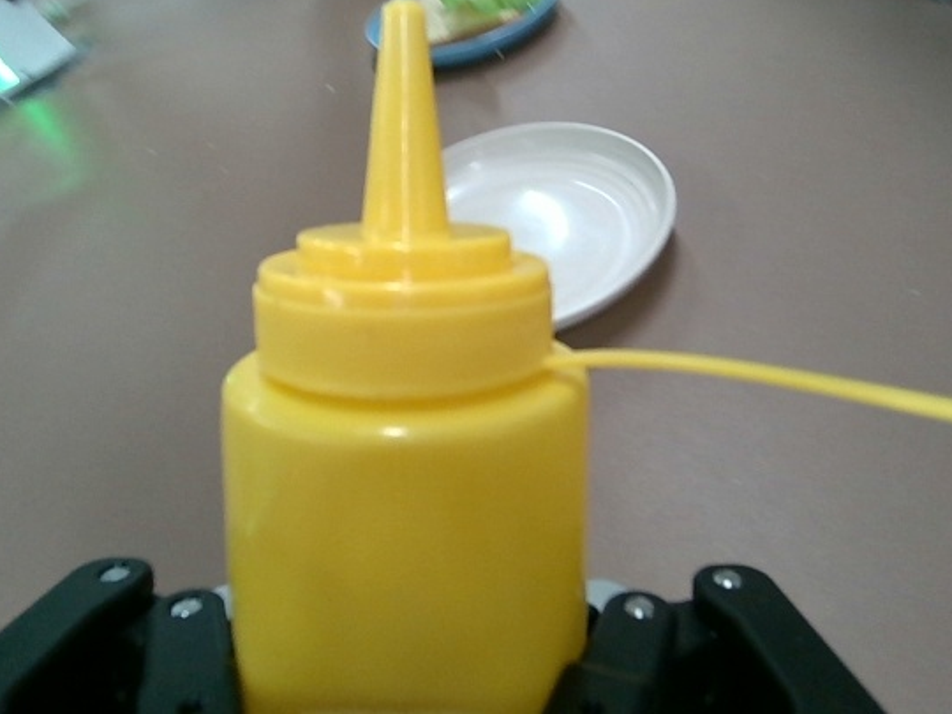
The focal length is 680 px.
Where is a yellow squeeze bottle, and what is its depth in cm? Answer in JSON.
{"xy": [404, 436], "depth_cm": 8.2}
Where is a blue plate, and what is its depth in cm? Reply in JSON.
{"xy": [478, 48], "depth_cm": 61.6}
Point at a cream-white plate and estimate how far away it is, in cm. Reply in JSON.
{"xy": [580, 194], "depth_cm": 45.0}
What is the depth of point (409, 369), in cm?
8.4
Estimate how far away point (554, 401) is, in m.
0.092
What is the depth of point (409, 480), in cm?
8.2
